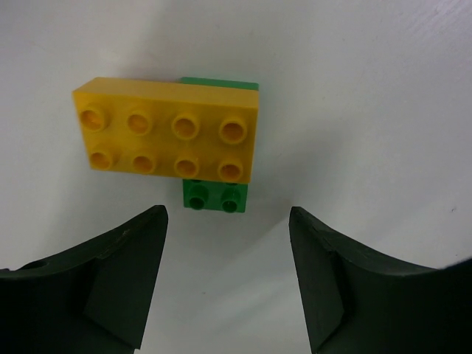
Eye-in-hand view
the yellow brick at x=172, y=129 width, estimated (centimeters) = 3.5
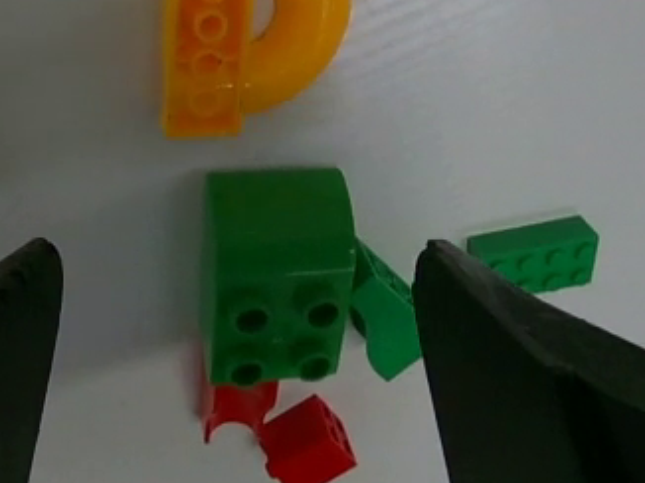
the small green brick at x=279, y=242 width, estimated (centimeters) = 3.2
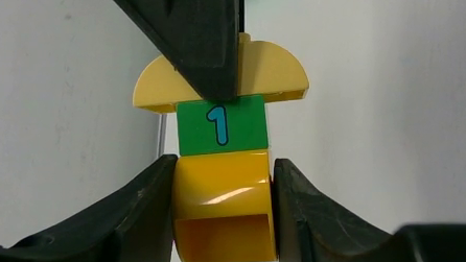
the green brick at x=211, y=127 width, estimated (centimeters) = 1.7
